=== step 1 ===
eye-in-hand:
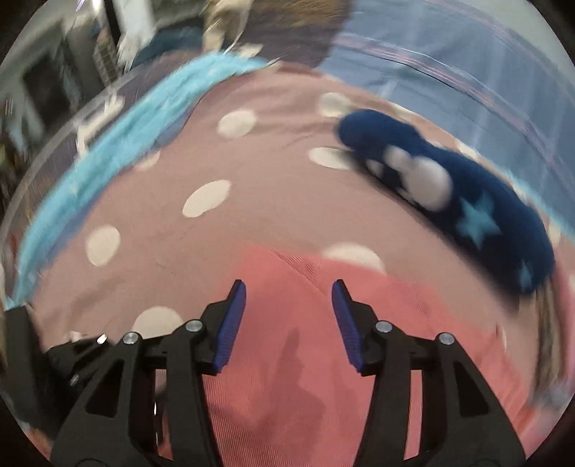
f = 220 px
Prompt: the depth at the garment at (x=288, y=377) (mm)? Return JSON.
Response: {"result_mm": 151}

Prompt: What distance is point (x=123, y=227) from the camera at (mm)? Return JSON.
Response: {"result_mm": 255}

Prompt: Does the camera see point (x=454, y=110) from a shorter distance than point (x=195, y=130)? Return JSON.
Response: {"result": false}

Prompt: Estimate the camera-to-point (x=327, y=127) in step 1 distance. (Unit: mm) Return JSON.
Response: {"result_mm": 372}

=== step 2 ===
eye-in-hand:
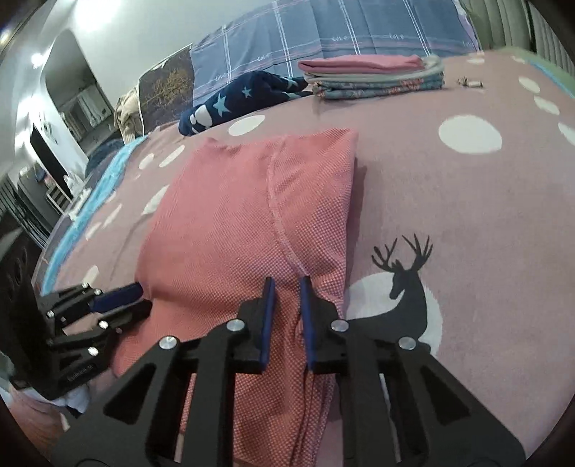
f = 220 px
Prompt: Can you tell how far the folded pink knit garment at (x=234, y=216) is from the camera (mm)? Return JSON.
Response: {"result_mm": 161}

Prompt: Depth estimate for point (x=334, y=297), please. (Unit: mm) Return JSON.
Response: {"result_mm": 108}

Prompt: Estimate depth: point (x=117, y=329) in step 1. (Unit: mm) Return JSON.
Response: {"result_mm": 171}

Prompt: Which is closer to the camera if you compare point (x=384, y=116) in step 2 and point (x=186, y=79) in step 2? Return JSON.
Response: {"result": "point (x=384, y=116) in step 2"}

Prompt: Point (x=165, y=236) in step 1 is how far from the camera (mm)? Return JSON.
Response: {"result_mm": 239}

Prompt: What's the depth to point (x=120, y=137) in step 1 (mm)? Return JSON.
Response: {"result_mm": 340}

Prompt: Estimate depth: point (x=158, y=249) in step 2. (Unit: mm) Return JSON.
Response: {"result_mm": 162}

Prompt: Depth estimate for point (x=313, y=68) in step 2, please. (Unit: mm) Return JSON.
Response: {"result_mm": 253}

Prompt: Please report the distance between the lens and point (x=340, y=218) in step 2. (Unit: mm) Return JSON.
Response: {"result_mm": 128}

